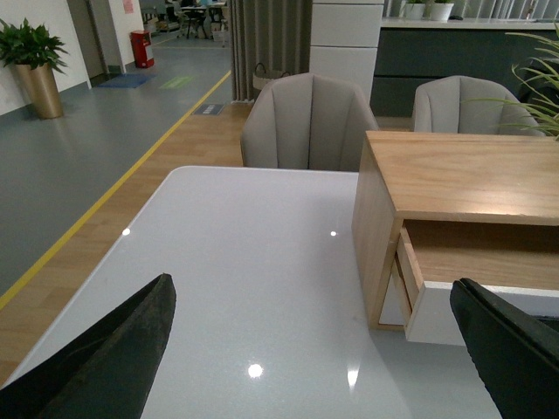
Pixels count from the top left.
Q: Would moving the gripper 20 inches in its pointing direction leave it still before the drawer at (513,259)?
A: No.
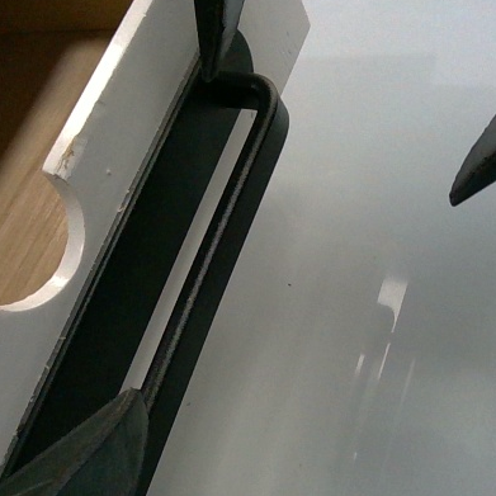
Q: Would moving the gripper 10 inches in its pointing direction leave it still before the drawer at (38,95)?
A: No.
